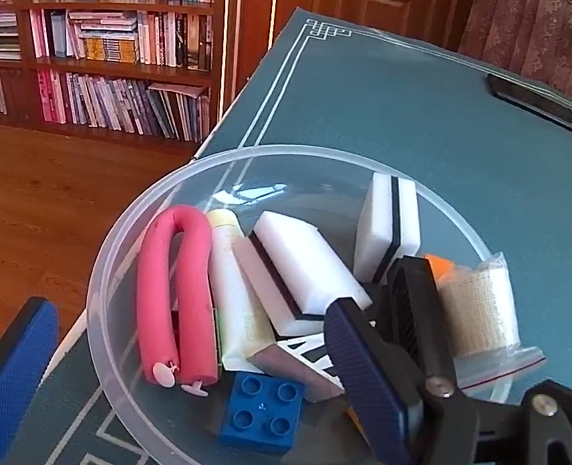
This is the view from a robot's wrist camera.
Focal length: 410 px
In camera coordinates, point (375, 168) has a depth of 27.4 cm.
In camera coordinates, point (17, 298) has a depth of 91.4 cm.
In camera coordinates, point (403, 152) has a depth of 36.0 cm.
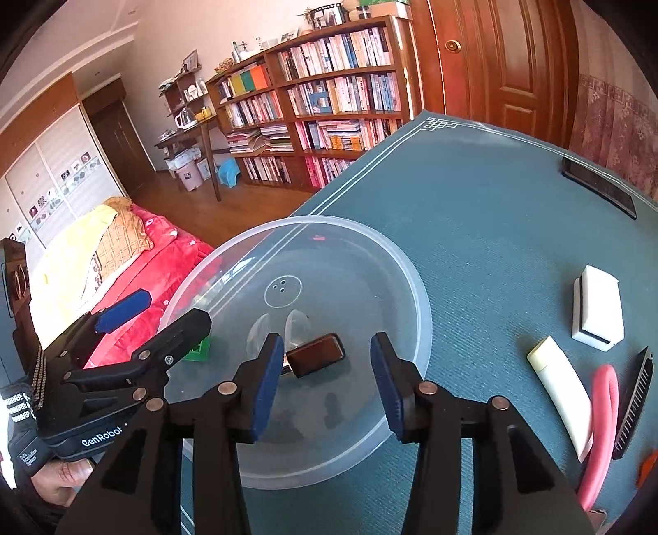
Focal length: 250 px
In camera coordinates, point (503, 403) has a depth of 5.9 cm.
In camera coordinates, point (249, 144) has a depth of 169.8 cm.
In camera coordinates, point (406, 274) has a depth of 16.6 cm.
